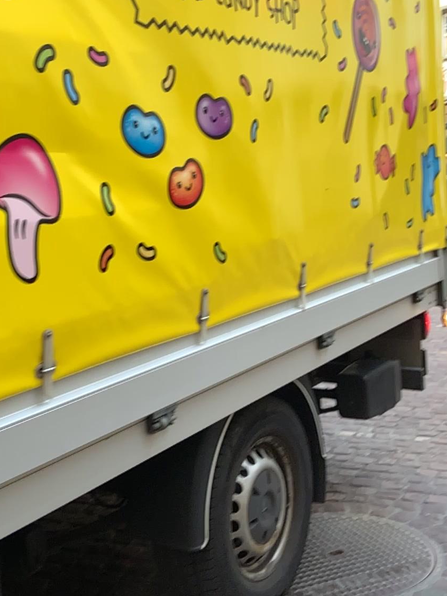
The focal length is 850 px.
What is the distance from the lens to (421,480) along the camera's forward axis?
12.3 feet

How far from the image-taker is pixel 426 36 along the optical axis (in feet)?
12.2

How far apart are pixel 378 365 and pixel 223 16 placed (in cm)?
183

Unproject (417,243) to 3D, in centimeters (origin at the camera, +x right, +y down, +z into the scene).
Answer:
(85, -24, 376)

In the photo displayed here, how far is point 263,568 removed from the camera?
8.63ft

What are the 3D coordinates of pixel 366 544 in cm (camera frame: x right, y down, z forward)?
(52, 89, 315)

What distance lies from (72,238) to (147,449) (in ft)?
1.87

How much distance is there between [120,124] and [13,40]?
1.14 ft

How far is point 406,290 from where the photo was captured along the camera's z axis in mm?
3619

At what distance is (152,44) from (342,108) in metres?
1.12

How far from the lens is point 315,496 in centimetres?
311

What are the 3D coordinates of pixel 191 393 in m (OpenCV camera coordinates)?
(-0.08, 0.24, 2.17)

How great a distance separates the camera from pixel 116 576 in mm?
2958

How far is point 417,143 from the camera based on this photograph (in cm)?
369

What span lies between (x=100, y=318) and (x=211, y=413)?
0.58 m

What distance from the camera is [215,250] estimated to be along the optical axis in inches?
87.7

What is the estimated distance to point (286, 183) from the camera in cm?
257
